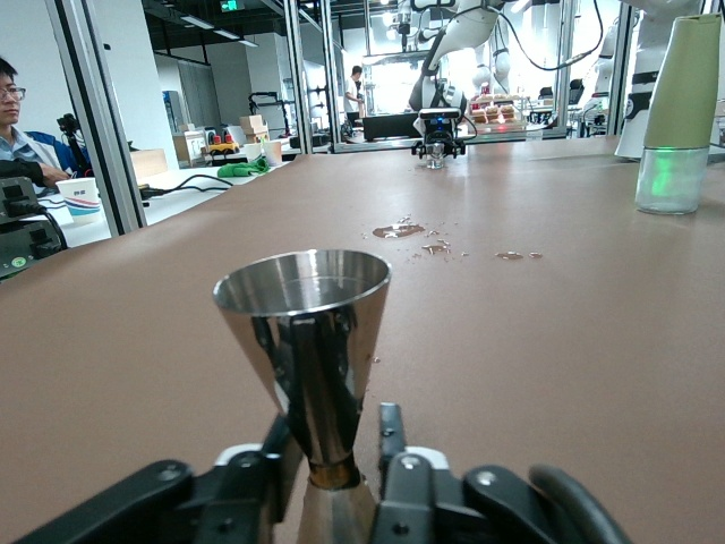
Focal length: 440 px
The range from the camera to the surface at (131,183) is 64.5 centimeters.
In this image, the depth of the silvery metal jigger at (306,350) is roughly 10.4 centimeters.
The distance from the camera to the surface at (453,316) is 34.8 centimeters.
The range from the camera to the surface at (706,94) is 51.9 centimeters.
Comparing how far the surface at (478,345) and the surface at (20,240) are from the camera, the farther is the surface at (20,240).
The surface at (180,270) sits 51.7 centimeters from the camera.
